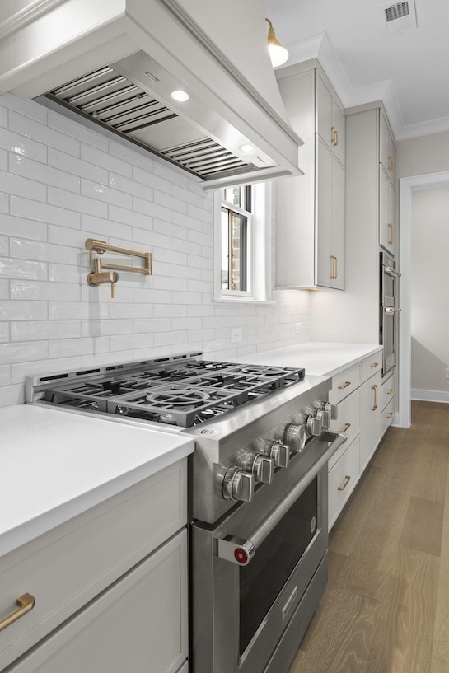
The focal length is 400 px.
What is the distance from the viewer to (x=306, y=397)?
1.37 m

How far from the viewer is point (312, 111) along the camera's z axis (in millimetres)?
2711

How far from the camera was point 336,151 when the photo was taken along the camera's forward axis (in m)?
3.16

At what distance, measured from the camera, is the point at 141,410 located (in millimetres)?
1019

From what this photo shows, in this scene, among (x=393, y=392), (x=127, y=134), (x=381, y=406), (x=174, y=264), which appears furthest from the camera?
(x=393, y=392)

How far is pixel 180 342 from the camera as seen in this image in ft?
6.21

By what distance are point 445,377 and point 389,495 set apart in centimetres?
319

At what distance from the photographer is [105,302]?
1.50 meters

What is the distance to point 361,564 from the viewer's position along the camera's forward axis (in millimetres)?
1936

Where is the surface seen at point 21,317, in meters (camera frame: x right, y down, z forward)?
(-0.60, -0.06, 1.21)

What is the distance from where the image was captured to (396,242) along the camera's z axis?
4.09 meters

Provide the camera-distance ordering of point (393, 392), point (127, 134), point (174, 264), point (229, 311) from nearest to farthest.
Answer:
point (127, 134), point (174, 264), point (229, 311), point (393, 392)

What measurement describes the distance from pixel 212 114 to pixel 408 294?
3.44 m

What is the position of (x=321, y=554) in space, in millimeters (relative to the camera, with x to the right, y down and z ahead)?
(393, 880, 1626)

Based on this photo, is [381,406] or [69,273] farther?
[381,406]

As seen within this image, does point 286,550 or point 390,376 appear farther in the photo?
point 390,376

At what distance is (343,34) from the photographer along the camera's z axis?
260 cm

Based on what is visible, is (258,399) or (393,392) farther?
(393,392)

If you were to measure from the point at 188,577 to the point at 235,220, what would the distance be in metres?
2.14

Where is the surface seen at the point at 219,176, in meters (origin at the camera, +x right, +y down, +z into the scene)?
(-0.02, -0.75, 1.89)

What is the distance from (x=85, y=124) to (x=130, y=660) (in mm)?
1496

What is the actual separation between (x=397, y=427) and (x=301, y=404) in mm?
3293

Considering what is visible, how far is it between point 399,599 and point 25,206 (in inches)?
81.7
